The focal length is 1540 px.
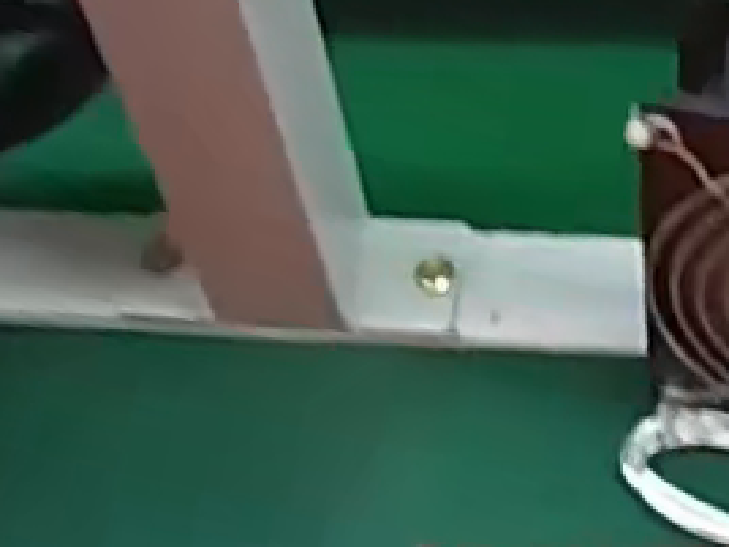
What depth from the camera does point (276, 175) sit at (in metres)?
0.393

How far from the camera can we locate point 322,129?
0.417 metres

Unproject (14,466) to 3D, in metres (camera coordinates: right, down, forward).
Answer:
(-0.096, 0.053, 0.443)

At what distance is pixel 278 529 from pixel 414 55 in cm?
26.7

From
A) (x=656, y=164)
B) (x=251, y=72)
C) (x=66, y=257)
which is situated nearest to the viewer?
(x=656, y=164)

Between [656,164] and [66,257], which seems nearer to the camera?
[656,164]

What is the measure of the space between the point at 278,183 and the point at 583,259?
0.111 metres

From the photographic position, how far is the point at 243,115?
0.377 metres

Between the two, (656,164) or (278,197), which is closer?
(656,164)

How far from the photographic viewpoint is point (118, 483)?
0.444m

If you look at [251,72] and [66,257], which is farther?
[66,257]

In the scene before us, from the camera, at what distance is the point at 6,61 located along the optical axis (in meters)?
0.447

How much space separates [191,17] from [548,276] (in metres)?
0.150

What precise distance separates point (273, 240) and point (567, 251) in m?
0.097

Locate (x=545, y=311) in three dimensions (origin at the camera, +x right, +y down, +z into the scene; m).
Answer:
(0.053, 0.011, 0.447)

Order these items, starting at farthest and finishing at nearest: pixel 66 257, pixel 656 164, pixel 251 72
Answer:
1. pixel 66 257
2. pixel 251 72
3. pixel 656 164

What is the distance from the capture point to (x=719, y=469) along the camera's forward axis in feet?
1.287

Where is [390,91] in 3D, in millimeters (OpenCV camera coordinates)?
(11, -76, 647)

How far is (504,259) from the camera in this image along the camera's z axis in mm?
456

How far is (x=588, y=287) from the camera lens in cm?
45.5

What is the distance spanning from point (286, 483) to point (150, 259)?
8.1 cm

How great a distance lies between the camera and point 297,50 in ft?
1.276

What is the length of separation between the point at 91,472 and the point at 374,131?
0.246m
